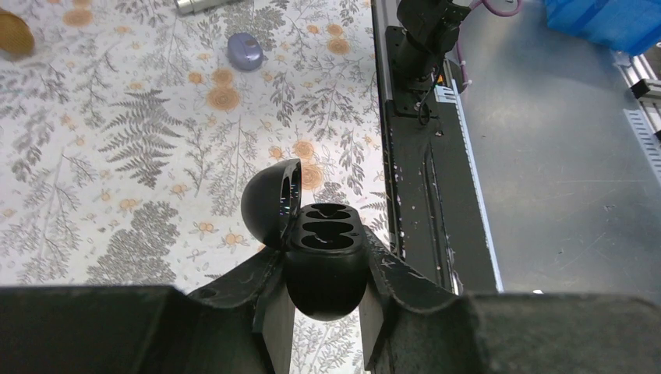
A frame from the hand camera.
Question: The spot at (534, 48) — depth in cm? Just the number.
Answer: 65.7

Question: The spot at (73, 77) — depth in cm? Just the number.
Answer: 45.9

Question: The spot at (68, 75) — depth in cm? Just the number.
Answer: 45.9

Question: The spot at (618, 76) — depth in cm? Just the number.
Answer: 66.4

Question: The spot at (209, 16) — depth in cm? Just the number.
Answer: 55.3

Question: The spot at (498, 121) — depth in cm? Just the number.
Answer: 55.2

